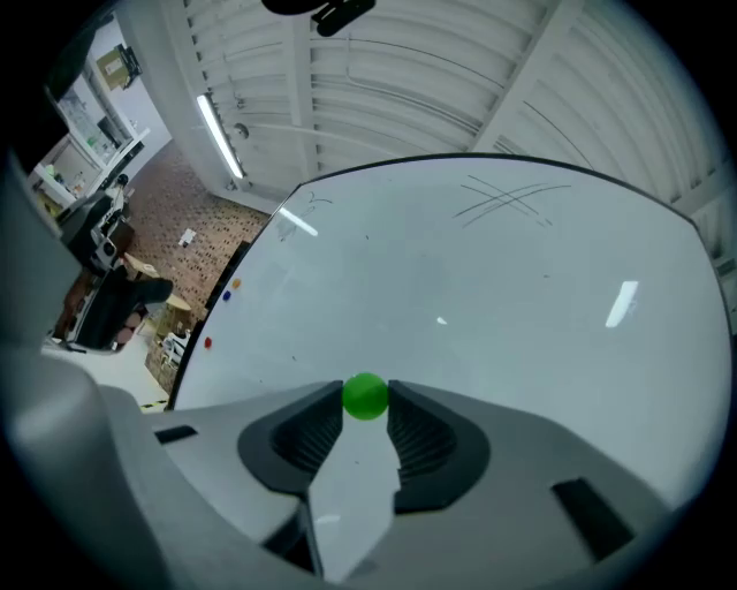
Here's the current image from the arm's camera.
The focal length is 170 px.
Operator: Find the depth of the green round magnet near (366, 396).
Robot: 10.4 cm
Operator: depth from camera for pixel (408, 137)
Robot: 113.0 cm
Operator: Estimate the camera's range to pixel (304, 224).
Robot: 37.3 cm
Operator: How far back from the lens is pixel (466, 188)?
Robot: 23.6 cm
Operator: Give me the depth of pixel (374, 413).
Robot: 10.2 cm
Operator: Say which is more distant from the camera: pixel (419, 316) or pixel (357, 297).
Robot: pixel (357, 297)
